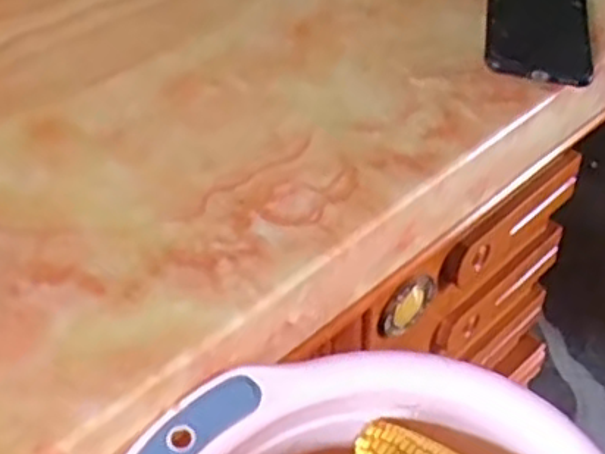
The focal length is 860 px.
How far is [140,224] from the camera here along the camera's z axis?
0.477 meters

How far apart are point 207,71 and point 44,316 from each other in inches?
8.07

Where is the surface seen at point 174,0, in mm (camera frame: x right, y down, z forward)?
(-88, -160, 635)

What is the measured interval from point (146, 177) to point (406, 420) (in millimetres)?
198

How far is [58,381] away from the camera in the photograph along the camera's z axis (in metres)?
0.412

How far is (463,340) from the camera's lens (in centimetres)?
74.5

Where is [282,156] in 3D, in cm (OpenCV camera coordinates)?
(-1.0, -4.1, 51.2)

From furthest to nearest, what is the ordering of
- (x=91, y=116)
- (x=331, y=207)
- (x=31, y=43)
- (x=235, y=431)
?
(x=31, y=43) → (x=91, y=116) → (x=331, y=207) → (x=235, y=431)

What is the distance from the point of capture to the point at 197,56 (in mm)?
580

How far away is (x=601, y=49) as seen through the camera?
588 millimetres

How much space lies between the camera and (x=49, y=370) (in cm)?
41.7

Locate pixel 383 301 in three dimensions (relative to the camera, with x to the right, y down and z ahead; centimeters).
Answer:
(5.7, 5.2, 59.5)

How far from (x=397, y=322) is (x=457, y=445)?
19.6 cm

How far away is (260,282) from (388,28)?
0.249 metres

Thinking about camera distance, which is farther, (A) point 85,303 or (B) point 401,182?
(B) point 401,182

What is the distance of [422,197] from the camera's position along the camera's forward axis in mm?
490

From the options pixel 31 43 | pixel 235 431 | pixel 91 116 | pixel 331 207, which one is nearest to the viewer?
pixel 235 431

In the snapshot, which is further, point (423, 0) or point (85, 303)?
point (423, 0)

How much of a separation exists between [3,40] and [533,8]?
35.6 cm

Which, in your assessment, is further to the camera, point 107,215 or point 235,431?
point 107,215

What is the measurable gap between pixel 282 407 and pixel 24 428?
114 millimetres

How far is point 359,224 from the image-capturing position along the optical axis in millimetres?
470

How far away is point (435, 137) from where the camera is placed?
51.8 centimetres
